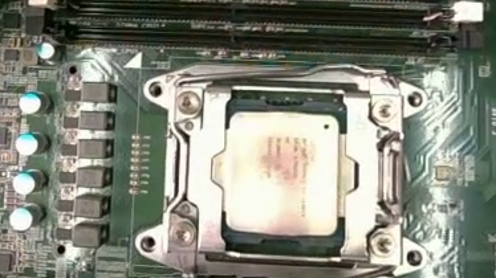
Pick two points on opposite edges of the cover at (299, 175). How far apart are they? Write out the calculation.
Physical size ≈ 8.4 cm
Opposite edges: (164, 174), (403, 176)
Size in pixels = √((403 − 164)² + (176 − 174)²) = 239 px
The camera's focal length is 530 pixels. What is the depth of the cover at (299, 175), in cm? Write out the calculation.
Distance from the camera = focal length × physical size / size in pixels = 530 × 8.4 / 239 = 18.6 cm
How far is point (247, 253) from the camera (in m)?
0.182
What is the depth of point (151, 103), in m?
0.195
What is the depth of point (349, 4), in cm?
19.4
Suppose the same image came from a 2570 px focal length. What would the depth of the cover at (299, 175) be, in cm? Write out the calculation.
Distance from the camera = focal length × physical size / size in pixels = 2570 × 8.4 / 239 = 90.3 cm
